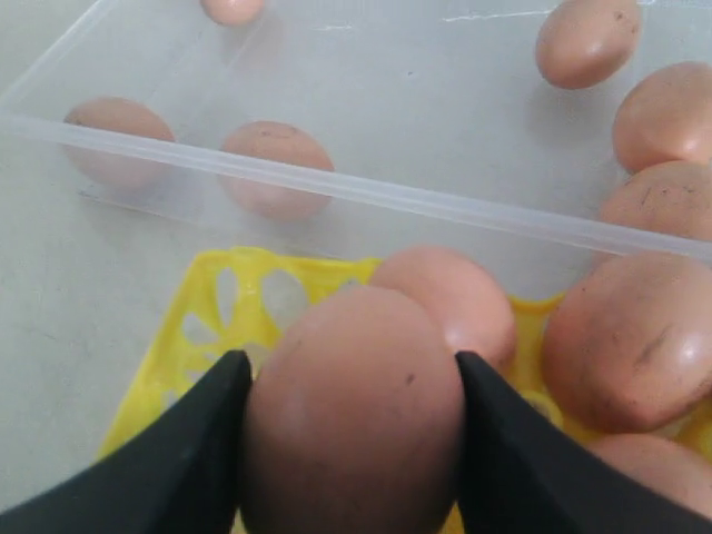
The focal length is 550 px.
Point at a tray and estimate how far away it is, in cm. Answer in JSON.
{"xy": [201, 335], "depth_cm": 19.3}
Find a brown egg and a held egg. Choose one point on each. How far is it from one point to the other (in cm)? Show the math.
Brown egg: pixel (354, 413), depth ≈ 8.7 cm
Held egg: pixel (451, 298), depth ≈ 14.7 cm
Offset in the image plane ≈ 2.9 cm
Depth offset = 14.7 - 8.7 = 6.0 cm
Total distance = √(offset in the image plane² + depth offset²) = √(2.9² + 6.0²) = 6.7 cm
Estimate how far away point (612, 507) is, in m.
0.065
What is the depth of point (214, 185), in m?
0.230
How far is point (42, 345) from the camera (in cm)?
24.0
